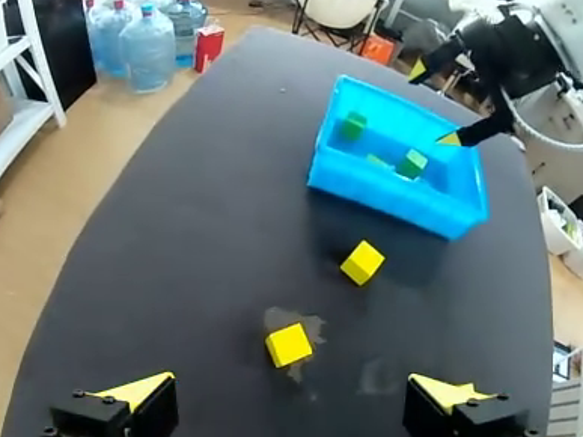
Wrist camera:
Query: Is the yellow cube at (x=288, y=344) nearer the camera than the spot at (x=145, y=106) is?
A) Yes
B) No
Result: A
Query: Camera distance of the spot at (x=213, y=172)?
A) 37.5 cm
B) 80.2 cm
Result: A
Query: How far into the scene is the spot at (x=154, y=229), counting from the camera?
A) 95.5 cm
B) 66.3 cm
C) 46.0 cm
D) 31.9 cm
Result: D
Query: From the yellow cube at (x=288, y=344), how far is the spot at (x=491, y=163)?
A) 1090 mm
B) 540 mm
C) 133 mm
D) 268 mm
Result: B
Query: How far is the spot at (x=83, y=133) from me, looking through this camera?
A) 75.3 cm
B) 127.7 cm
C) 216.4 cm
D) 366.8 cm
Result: B
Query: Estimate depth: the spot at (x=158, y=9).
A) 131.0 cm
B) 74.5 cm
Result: A
